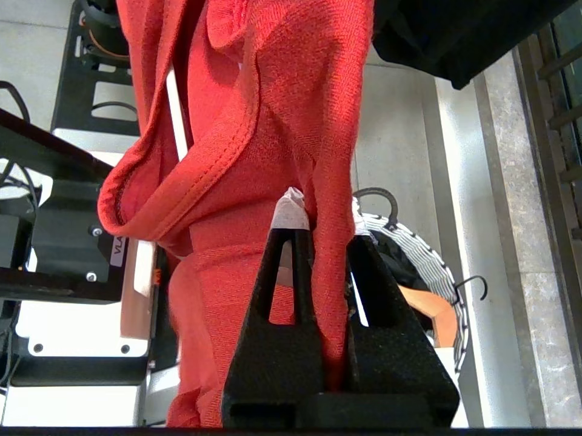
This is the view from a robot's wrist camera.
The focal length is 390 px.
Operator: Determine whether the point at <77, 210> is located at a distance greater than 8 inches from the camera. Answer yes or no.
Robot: Yes.
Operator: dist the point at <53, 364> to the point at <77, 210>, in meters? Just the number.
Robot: 0.265
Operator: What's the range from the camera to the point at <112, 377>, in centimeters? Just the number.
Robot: 45.1
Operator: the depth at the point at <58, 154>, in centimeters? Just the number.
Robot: 24.9
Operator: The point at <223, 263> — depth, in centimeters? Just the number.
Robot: 16.6
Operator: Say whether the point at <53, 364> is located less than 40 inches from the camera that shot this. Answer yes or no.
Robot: Yes.
